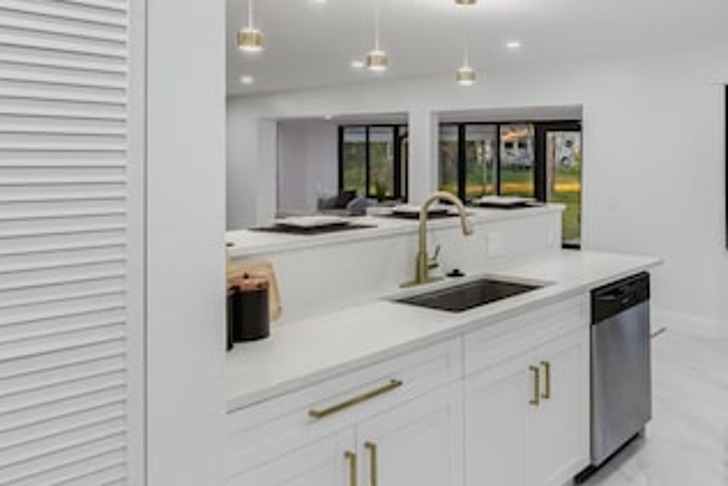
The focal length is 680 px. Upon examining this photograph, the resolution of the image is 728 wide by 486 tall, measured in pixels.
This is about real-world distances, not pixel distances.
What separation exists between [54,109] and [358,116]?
783cm

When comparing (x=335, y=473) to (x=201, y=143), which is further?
(x=335, y=473)

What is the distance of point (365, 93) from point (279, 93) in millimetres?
2018

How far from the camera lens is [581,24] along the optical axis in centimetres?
456

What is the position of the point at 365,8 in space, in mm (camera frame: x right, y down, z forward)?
(15, -1550, 4435)

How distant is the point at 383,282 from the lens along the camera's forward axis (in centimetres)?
293

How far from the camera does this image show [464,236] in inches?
127

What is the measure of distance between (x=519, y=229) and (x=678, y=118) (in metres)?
2.58

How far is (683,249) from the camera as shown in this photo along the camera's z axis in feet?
17.7

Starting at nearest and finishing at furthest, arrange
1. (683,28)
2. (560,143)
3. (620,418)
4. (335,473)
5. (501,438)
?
(335,473) → (501,438) → (620,418) → (683,28) → (560,143)

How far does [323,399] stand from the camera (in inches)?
75.8

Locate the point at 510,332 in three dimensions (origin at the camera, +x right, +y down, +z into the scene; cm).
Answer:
(55, 33, 251)

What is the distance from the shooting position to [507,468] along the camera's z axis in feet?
8.40

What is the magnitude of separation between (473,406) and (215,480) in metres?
1.02

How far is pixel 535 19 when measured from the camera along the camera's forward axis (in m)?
4.48

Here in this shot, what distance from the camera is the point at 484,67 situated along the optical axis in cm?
683

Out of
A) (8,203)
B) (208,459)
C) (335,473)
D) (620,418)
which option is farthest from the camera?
(620,418)

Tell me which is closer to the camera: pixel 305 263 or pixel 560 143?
pixel 305 263

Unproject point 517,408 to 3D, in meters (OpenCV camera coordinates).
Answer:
(0.58, 0.61, 2.57)

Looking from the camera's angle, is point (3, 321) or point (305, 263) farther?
point (305, 263)

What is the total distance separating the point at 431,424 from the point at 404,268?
911 mm

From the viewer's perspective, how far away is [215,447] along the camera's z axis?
163 cm

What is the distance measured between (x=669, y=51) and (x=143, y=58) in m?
5.05
